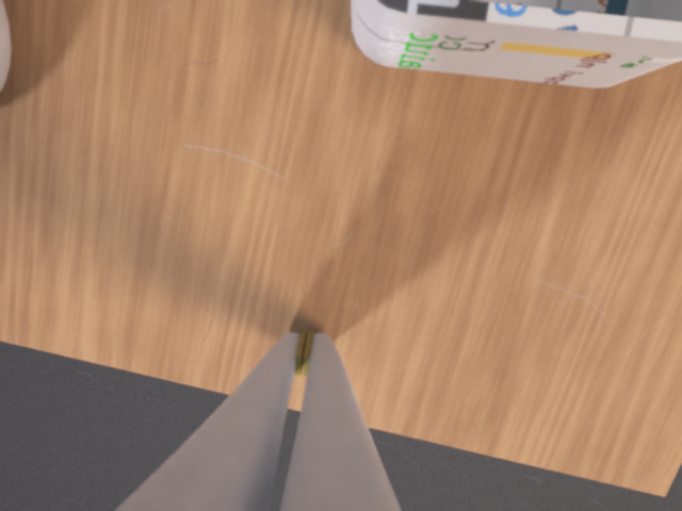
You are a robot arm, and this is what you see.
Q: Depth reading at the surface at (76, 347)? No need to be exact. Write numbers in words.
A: Sixteen centimetres
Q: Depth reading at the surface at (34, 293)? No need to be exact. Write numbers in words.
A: Fifteen centimetres
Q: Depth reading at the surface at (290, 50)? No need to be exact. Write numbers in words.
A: Thirteen centimetres
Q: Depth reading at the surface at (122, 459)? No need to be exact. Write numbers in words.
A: Eighty-nine centimetres
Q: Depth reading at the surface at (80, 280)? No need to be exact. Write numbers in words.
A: Fifteen centimetres
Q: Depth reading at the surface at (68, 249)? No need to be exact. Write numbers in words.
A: Fifteen centimetres
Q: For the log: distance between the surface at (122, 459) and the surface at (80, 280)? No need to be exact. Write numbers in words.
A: Ninety-seven centimetres
